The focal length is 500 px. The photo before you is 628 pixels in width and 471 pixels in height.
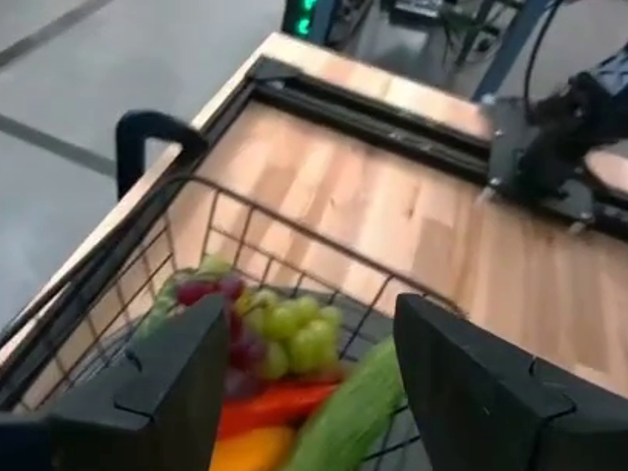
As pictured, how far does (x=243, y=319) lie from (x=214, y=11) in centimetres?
258.5

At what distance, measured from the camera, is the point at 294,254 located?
47.3 centimetres

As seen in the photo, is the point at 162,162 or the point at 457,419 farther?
the point at 162,162

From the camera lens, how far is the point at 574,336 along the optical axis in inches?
19.19

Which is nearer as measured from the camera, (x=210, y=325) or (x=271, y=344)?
(x=210, y=325)

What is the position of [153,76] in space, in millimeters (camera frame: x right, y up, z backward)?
(-675, 667, -2033)

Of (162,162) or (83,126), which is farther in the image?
(83,126)

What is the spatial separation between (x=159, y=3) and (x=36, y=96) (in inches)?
37.63

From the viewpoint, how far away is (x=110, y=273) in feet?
1.336

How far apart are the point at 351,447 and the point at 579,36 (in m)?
3.448

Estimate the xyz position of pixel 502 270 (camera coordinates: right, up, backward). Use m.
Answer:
(0.192, -0.035, -0.526)

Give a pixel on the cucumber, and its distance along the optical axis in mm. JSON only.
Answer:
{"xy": [342, 410], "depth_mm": 286}

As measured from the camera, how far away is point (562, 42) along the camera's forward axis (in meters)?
2.941

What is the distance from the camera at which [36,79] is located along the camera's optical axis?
1.856 m

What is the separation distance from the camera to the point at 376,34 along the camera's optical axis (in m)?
2.580

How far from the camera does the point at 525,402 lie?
0.065 metres

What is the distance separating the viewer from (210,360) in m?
0.084

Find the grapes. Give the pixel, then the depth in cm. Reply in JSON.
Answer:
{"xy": [288, 333], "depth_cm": 30.4}

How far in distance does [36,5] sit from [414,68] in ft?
5.931
